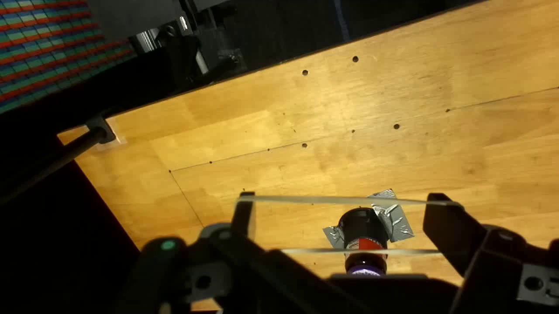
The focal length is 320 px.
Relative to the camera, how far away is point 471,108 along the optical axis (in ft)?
1.598

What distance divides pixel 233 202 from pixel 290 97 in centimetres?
27.2

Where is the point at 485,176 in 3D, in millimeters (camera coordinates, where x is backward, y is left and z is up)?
(-539, -345, -31)

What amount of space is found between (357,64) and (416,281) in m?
0.440

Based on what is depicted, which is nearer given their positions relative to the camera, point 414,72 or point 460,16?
point 460,16

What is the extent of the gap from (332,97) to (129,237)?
25.08 inches

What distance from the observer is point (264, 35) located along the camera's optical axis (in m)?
1.290

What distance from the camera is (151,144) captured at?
25.78 inches

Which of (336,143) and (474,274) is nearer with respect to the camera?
(474,274)

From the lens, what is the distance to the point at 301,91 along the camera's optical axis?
1.737ft

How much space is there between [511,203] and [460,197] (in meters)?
0.081

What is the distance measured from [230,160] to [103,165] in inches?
12.11

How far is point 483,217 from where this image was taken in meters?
0.580

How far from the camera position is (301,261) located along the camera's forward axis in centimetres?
73.8

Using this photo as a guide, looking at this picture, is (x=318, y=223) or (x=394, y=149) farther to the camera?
(x=318, y=223)

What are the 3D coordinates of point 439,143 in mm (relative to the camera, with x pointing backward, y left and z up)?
(-526, -260, 25)

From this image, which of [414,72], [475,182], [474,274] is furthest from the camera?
[475,182]

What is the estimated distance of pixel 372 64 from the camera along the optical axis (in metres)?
0.484

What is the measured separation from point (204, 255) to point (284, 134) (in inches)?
18.67

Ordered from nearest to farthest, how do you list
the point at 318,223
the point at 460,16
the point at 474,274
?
1. the point at 474,274
2. the point at 460,16
3. the point at 318,223

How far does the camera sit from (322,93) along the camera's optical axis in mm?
524

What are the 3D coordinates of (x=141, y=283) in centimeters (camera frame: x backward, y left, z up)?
(-8.9, 3.9, -3.5)

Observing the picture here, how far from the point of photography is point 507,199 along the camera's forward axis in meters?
0.553
